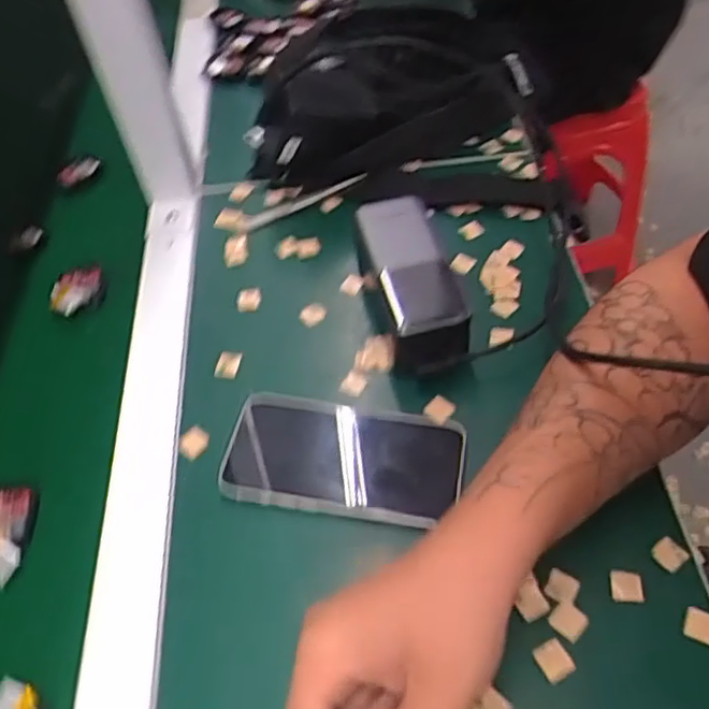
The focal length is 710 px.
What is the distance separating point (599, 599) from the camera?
0.38 meters

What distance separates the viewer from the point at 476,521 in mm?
323

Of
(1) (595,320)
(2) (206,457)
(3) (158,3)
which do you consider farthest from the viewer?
(3) (158,3)

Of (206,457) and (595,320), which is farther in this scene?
(206,457)

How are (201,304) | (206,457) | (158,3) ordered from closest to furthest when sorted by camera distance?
(206,457) < (201,304) < (158,3)

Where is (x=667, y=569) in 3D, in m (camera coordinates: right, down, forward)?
(0.173, 0.119, 0.390)

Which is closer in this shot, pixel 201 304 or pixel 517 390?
pixel 517 390

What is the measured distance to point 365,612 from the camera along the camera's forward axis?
30.3 centimetres

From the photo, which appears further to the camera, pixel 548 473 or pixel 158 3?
pixel 158 3

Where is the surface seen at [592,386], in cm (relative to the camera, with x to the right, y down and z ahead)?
(12.5, 1.7, 37.2)

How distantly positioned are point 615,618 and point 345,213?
369 mm

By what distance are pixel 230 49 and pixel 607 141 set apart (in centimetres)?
74.8

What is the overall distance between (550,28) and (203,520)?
103.2cm

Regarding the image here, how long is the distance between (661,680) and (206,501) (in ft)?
0.88

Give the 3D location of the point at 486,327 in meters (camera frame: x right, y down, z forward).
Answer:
(0.094, -0.019, 0.502)

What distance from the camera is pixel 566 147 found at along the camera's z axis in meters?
1.23

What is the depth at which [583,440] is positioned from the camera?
353mm

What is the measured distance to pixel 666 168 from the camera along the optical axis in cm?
166.4

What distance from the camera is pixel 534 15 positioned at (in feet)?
3.59

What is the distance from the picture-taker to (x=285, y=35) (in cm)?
78.6

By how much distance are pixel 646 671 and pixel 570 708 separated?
0.147ft

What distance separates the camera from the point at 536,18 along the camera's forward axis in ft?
3.62

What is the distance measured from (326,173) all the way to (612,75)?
35.83 inches
